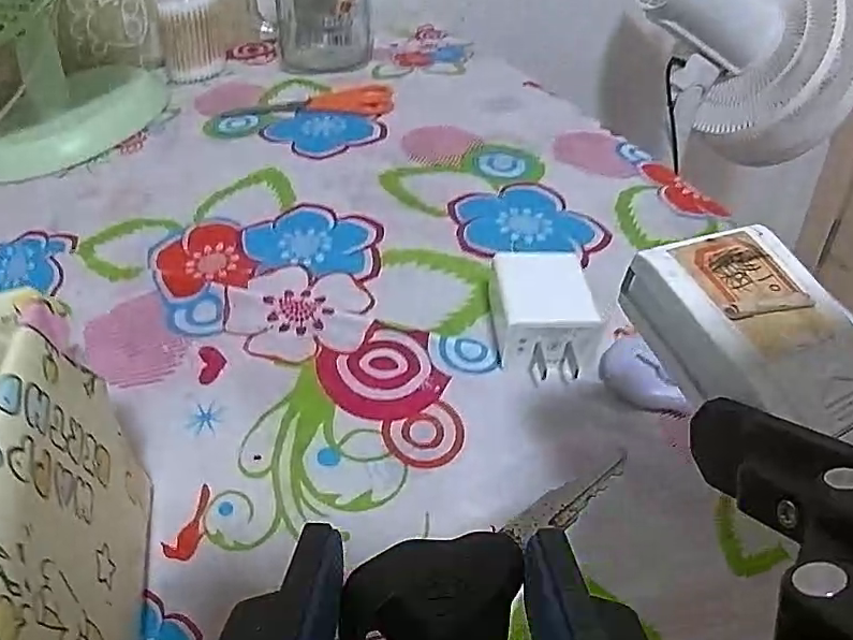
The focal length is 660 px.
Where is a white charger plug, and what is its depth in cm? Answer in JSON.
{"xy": [543, 308], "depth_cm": 25.4}
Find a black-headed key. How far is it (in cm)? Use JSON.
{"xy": [434, 622], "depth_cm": 11.0}
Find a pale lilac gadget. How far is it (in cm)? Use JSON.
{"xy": [641, 375], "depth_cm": 25.3}
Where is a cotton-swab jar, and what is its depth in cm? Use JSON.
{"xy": [189, 35], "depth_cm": 47.1}
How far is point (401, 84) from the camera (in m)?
0.47
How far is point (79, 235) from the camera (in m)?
0.34
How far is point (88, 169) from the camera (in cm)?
40.1
